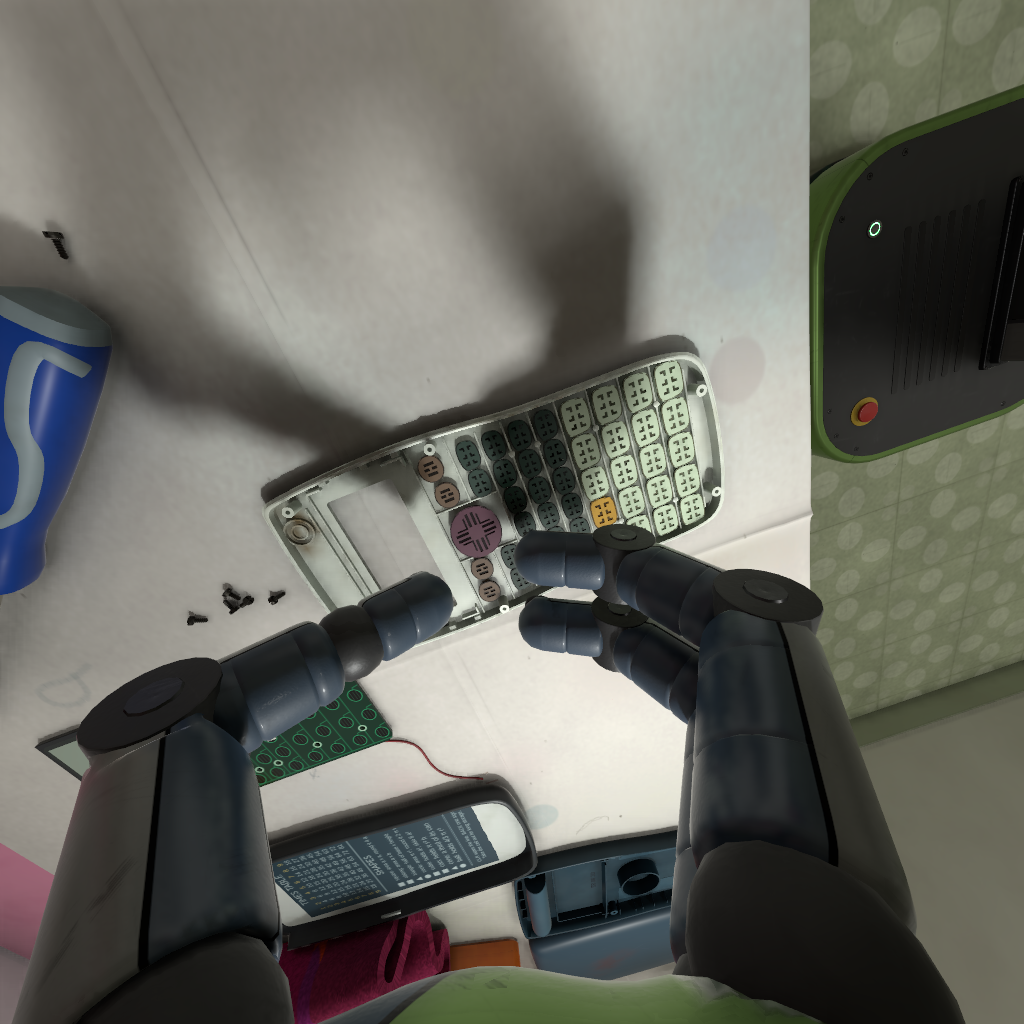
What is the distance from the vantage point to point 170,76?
0.087 metres

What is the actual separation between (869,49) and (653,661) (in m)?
1.186

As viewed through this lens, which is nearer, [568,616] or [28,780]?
[568,616]

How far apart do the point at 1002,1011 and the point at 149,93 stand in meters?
1.814

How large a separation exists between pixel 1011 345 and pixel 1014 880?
4.477 feet

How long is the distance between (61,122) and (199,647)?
15.8cm

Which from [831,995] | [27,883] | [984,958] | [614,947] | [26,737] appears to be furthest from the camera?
[984,958]

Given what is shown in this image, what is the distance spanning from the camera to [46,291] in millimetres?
89

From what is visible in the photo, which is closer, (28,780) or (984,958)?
(28,780)

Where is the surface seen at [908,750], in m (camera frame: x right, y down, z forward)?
(1.339, 0.806, 1.236)

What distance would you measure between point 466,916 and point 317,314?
352 mm

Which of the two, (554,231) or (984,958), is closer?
(554,231)

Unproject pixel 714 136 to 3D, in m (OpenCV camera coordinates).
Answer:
(0.057, -0.106, 0.103)

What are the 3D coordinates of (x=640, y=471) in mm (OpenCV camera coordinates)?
(48, -15, 136)

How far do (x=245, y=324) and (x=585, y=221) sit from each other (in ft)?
0.341

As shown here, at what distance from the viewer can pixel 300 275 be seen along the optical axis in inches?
4.08

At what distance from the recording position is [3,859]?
0.572 ft

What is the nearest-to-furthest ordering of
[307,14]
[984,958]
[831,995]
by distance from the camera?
[831,995]
[307,14]
[984,958]

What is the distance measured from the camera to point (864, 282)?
54.8 cm

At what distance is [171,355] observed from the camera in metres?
0.108

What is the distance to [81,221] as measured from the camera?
3.72 inches

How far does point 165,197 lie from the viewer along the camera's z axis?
0.311ft

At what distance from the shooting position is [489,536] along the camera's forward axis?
5.31 inches
